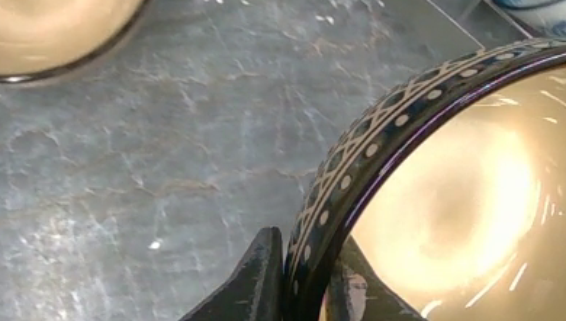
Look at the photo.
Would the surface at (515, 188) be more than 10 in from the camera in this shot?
No.
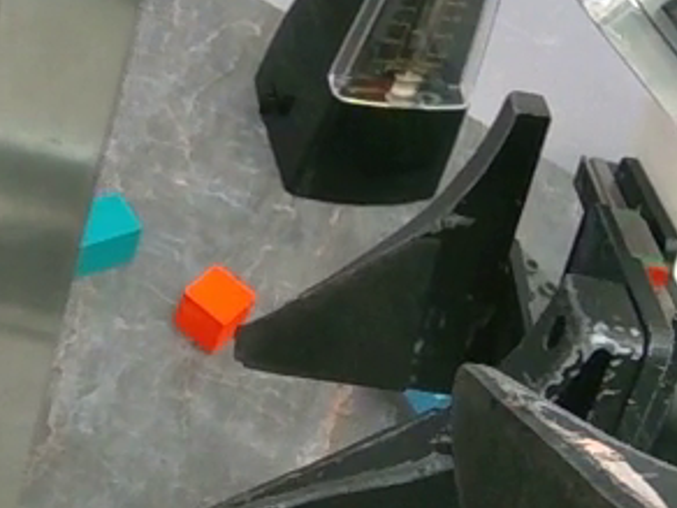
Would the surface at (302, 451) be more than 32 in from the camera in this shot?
No.
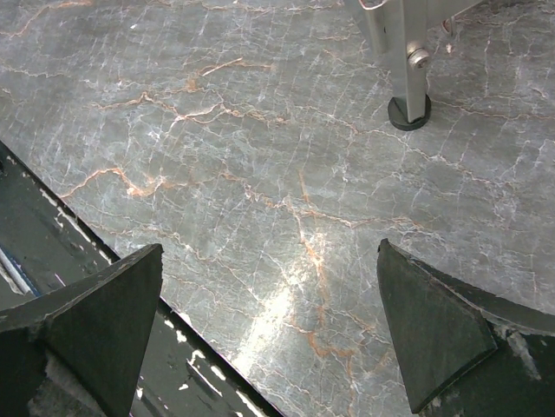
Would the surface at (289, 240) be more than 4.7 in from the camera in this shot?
Yes.
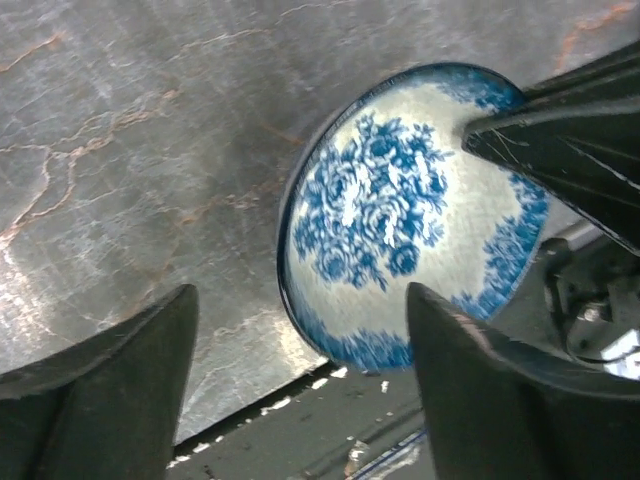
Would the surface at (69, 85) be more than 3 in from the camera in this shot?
Yes.
